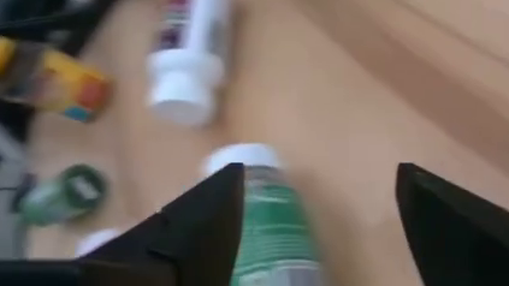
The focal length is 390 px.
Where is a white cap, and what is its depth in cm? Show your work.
Pixel: (252, 154)
Endpoints: (205, 161), (276, 154)
Span in pixels = √((276 − 205)² + (161 − 154)²) = 71 px
True span ≈ 4.5 cm
Depth = focal length × true span ÷ span in pixels = 390 × 4.5 ÷ 71 = 24.7 cm
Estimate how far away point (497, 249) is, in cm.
6.3
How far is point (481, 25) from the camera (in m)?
0.225
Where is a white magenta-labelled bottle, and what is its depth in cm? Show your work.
Pixel: (188, 58)
Endpoints: (156, 39), (226, 58)
Span in pixels = √((226 − 156)² + (58 − 39)²) = 73 px
True span ≈ 6.0 cm
Depth = focal length × true span ÷ span in pixels = 390 × 6.0 ÷ 73 = 32.1 cm
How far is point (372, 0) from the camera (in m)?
0.288
